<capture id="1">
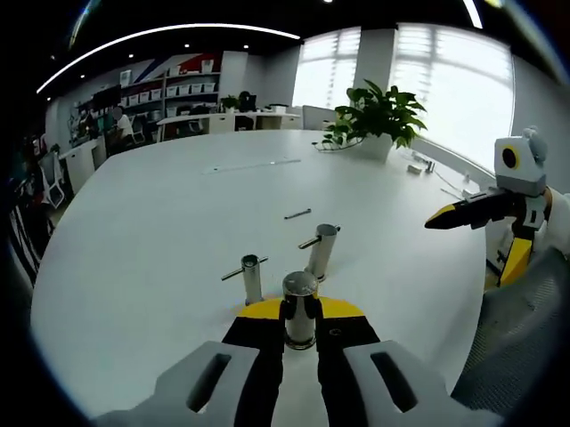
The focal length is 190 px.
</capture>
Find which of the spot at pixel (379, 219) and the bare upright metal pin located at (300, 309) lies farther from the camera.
The spot at pixel (379, 219).
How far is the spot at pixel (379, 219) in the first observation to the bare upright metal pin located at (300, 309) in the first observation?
That's roughly 278 millimeters.
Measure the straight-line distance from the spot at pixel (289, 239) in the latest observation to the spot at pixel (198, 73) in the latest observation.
They're about 5416 millimeters apart.
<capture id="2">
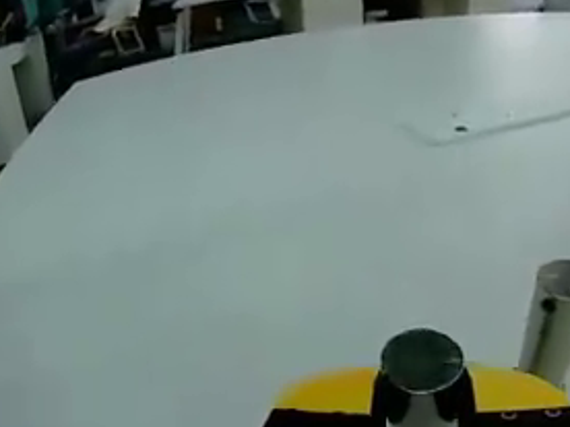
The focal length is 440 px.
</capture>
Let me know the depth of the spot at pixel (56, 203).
The camera is 359 millimeters from the spot at pixel (56, 203).
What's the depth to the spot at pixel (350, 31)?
It's 817 millimeters away.
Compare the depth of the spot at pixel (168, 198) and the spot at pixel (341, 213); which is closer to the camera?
It looks like the spot at pixel (341, 213) is nearer.
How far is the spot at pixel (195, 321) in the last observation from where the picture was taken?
I'd estimate 221 millimeters.
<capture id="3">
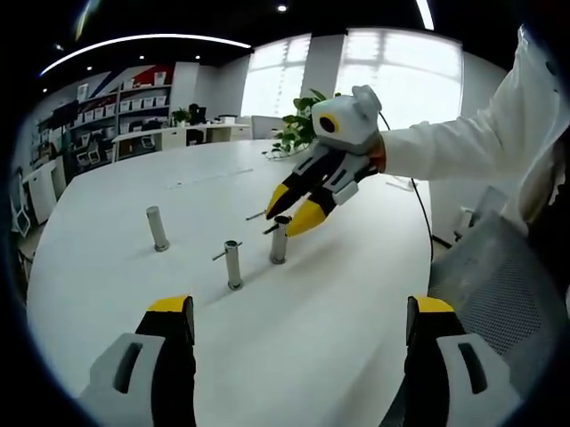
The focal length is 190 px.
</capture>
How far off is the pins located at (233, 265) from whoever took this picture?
I'd say 187 millimeters.
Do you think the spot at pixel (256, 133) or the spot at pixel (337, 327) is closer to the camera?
The spot at pixel (337, 327), I think.
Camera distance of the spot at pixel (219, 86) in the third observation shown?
About 4030 millimeters.
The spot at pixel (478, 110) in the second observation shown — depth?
About 392 millimeters from the camera.
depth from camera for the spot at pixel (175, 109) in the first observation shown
I'd say 3556 millimeters.
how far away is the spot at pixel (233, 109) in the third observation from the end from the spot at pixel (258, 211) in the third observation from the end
It's about 3320 millimeters.
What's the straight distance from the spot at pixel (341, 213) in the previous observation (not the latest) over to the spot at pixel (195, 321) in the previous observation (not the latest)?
I get 118 millimeters.
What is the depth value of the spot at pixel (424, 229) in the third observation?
Depth: 425 millimeters.
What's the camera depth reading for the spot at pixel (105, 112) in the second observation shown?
About 568 millimeters.
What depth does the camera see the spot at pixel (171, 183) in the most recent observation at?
434 millimeters or so.
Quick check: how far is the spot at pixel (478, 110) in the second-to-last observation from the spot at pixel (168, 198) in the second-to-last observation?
Straight line: 301 millimeters.
